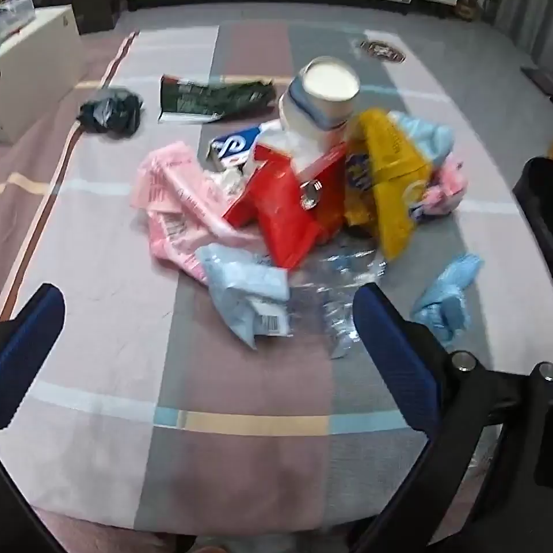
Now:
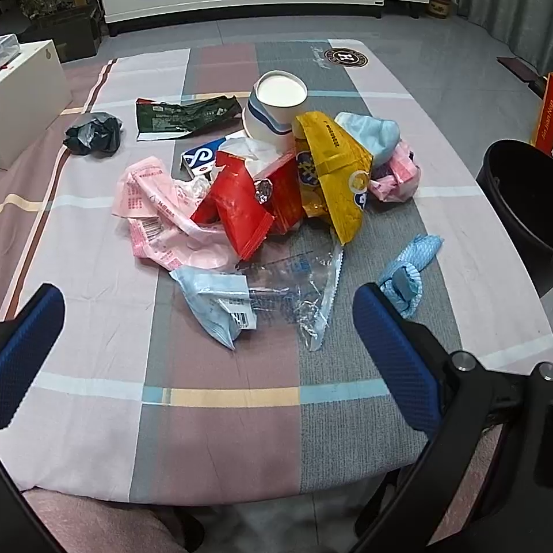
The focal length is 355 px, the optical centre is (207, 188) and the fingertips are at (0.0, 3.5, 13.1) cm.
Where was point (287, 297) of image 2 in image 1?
[321, 318]
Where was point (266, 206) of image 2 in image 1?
[311, 212]
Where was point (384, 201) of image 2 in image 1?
[427, 213]
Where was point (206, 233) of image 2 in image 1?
[240, 237]
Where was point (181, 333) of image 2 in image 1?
[202, 349]
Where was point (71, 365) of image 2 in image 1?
[76, 375]
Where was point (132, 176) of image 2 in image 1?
[157, 164]
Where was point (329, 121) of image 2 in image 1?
[393, 120]
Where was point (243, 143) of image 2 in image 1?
[283, 136]
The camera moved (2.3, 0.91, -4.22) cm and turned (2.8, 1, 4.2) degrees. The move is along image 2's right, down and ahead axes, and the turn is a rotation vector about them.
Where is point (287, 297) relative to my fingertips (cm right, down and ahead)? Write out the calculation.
Same point in image 1: (321, 318)
Lens distortion: too large to triangulate
Estimated depth ≈ 27.6 cm
Right of the camera ≈ 6.6 cm
Down from the camera ≈ 9.0 cm
From the fingertips = (right, down, depth) - fingertips = (6.6, 9.0, 27.6) - (0.0, 3.5, 13.1) = (6.6, 5.5, 14.5) cm
Between the fingers? no
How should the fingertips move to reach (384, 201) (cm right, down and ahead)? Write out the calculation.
Same point in image 1: (427, 213)
Lens distortion: too large to triangulate
Estimated depth ≈ 32.6 cm
Right of the camera ≈ 17.9 cm
Down from the camera ≈ 1.3 cm
From the fingertips = (right, down, depth) - fingertips = (17.9, 1.3, 32.6) - (0.0, 3.5, 13.1) = (17.9, -2.2, 19.5) cm
Between the fingers? no
